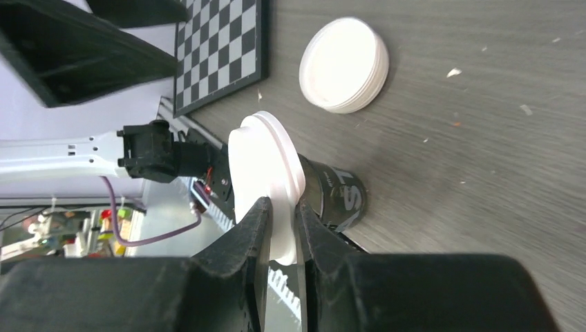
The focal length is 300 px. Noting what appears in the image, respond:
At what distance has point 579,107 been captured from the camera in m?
0.20

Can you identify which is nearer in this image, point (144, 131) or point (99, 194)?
point (144, 131)

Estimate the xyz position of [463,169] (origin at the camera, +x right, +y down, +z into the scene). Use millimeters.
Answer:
(148, 0, 253)

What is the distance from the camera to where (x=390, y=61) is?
306 mm

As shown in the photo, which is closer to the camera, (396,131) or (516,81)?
(516,81)

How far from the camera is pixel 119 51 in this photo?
187 mm

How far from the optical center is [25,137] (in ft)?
2.02

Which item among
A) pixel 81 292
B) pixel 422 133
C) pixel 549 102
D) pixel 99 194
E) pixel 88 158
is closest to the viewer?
pixel 81 292

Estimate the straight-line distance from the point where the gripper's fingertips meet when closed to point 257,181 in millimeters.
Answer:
18

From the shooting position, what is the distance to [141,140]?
0.45m

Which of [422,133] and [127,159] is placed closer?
[422,133]

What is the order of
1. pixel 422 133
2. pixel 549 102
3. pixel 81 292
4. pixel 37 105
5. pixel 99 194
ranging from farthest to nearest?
pixel 99 194 > pixel 37 105 > pixel 422 133 > pixel 549 102 > pixel 81 292

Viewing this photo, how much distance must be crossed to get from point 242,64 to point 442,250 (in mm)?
376

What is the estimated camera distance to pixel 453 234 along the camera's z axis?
256mm

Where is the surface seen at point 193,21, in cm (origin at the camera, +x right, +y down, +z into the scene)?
(-19.6, -30.1, 60.5)

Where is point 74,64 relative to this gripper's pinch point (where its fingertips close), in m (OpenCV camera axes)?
(-0.132, -0.084, 0.036)

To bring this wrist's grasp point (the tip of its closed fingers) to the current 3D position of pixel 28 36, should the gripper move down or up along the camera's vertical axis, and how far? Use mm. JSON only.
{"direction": "up", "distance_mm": 93}

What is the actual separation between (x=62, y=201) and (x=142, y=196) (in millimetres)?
180

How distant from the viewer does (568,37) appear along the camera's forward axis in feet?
0.68

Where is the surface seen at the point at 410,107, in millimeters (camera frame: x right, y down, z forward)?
(118, -60, 289)

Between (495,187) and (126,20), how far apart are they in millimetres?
331

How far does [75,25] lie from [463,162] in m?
0.29

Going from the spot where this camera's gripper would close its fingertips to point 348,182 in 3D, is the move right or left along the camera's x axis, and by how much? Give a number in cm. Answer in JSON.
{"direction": "right", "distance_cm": 6.0}

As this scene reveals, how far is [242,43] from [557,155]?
1.358ft

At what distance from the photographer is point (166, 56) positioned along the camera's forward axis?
0.20 m

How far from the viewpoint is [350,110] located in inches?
12.28

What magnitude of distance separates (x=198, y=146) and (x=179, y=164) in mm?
51
